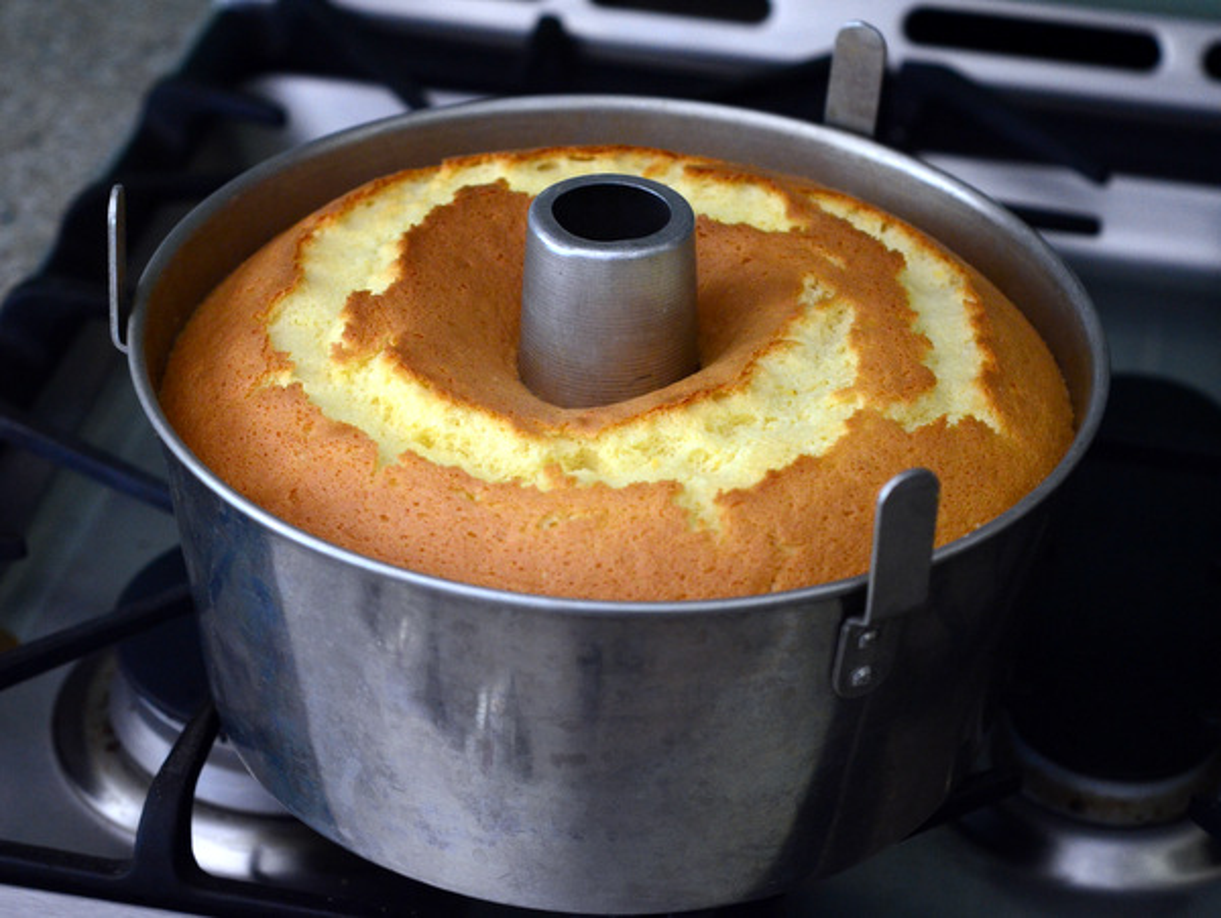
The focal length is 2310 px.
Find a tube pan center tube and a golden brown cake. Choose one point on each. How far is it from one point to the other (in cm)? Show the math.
Tube pan center tube: pixel (607, 292), depth ≈ 58.9 cm
Golden brown cake: pixel (644, 477), depth ≈ 57.8 cm
Gap in the image plane ≈ 4.8 cm
Depth gap = 58.9 − 57.8 = 1.1 cm
Distance = √(gap in the image plane² + depth gap²) = √(4.8² + 1.1²) = 4.9 cm
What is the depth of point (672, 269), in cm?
58.8
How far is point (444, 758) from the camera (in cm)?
56.1
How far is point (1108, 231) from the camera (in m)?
0.84
